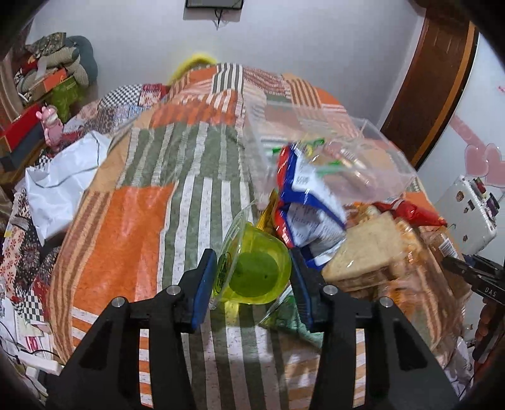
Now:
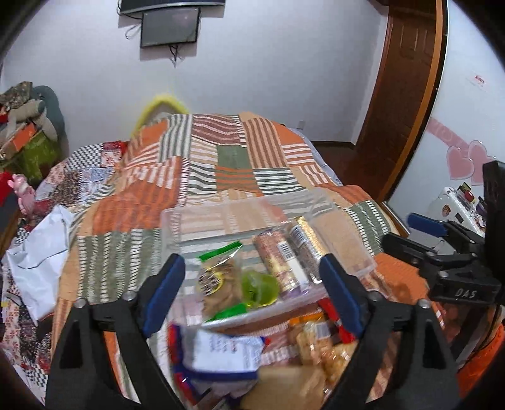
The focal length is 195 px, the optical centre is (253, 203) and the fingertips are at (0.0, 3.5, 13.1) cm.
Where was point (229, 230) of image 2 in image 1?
[290, 139]
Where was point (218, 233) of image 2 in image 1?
[282, 139]
